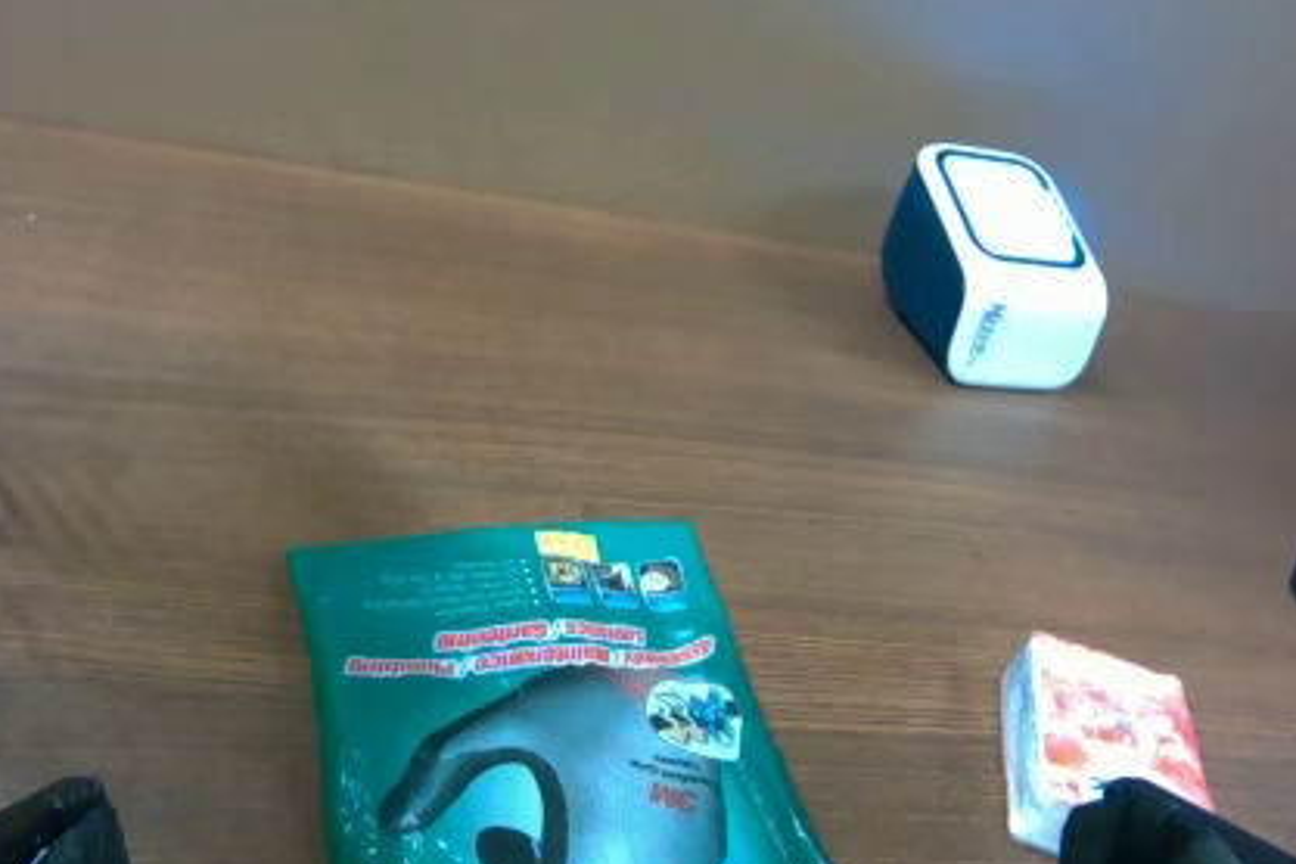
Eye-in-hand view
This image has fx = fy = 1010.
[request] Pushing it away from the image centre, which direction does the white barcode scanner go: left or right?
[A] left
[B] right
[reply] [B]
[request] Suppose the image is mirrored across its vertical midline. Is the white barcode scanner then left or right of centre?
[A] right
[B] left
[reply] [B]
